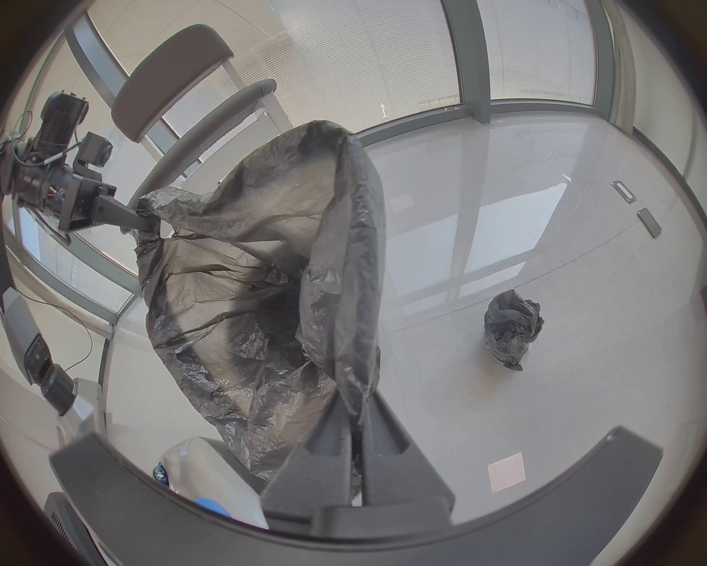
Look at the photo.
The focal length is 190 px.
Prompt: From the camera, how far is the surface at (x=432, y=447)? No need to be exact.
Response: 26 cm

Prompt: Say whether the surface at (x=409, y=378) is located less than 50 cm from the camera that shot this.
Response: yep

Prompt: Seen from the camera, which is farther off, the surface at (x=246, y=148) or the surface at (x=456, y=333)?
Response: the surface at (x=456, y=333)

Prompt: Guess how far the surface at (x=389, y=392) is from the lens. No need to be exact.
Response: 34 cm

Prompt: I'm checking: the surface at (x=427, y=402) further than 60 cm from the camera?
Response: nope

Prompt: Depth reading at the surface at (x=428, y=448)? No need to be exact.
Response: 27 cm

